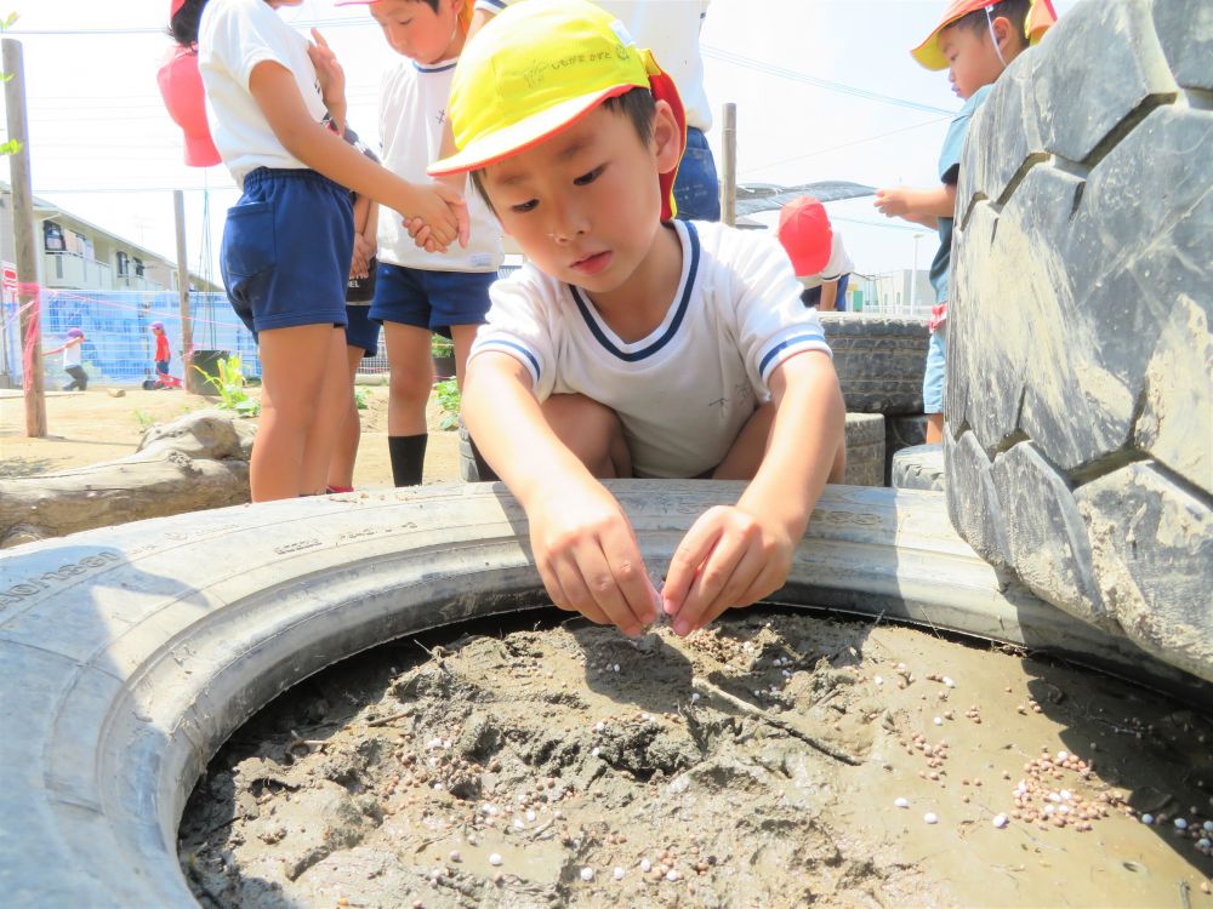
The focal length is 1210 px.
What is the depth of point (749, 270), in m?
1.436
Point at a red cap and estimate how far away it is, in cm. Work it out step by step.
Location: (188, 106)
Edge pixels: (175, 50), (204, 166)
Apparent size = sqrt((204 - 175)^2 + (166 - 50)^2) = 120 px
Physical size: about 18.8 cm
Depth = focal length * physical size / apparent size = 1210 * 18.8 / 120 = 189.6 cm
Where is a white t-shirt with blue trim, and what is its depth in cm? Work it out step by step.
Location: (677, 356)
Edge pixels: (471, 354), (823, 332)
Apparent size = sqrt((823 - 471)^2 + (354 - 332)^2) = 353 px
Physical size: about 41.8 cm
Depth = focal length * physical size / apparent size = 1210 * 41.8 / 353 = 143.3 cm
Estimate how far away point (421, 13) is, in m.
1.876
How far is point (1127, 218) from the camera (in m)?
0.799
